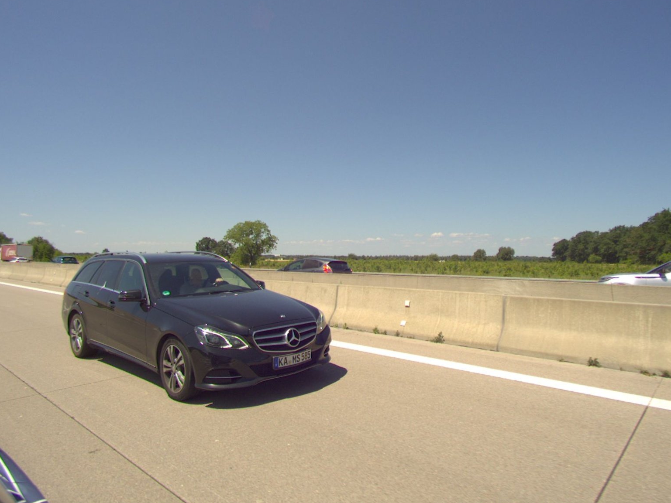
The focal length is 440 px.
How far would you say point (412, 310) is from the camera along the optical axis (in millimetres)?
7696

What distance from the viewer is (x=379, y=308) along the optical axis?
8102mm

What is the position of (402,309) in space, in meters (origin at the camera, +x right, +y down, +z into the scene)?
(1.20, 1.02, 7.76)

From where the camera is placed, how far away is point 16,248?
79841 mm

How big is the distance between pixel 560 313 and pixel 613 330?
671 millimetres

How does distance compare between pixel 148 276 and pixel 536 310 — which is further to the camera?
pixel 148 276

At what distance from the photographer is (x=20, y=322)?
989 centimetres

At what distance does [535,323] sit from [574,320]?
518 mm

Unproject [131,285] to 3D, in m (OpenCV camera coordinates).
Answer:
(-3.39, 0.55, 7.36)

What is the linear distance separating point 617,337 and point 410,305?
10.5ft

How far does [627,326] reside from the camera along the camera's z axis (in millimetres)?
5474

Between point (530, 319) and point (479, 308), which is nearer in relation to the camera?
point (530, 319)

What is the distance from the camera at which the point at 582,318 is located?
5824 mm

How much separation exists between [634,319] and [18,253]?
313 ft

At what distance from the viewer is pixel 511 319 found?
642cm

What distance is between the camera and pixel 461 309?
23.1ft

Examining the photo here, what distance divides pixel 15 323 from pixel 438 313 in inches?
357

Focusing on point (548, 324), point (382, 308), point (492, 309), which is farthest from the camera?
point (382, 308)

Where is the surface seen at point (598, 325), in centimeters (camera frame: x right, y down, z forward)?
(350, 96, 570)

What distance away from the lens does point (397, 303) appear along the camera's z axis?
7915 millimetres

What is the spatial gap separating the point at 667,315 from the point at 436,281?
5035 mm

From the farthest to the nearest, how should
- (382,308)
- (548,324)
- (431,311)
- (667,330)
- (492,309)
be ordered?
(382,308) > (431,311) > (492,309) > (548,324) > (667,330)

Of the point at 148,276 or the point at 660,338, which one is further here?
the point at 148,276
